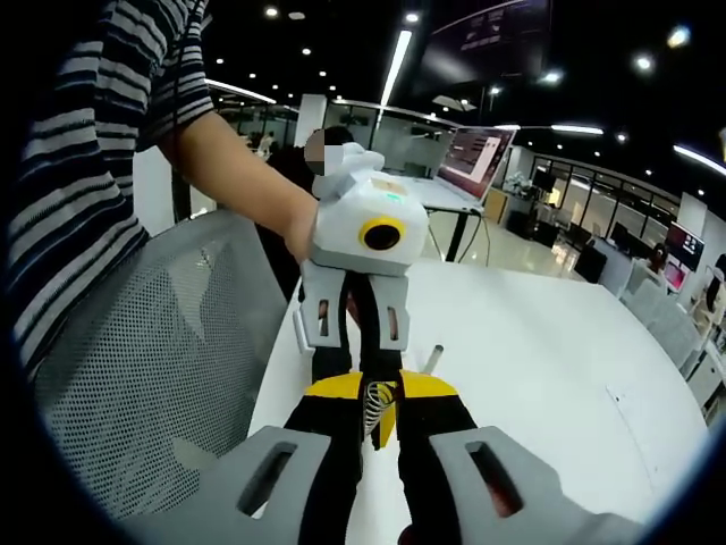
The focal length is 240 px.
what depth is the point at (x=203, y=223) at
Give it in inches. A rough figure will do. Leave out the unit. 9
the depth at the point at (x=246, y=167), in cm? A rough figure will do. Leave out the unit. 21
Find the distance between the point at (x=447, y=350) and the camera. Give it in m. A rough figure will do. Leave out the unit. 0.33
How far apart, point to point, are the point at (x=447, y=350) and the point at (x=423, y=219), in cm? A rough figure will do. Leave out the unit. 25
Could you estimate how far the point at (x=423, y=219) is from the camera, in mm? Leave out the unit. 146
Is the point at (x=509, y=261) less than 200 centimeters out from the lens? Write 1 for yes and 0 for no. 0
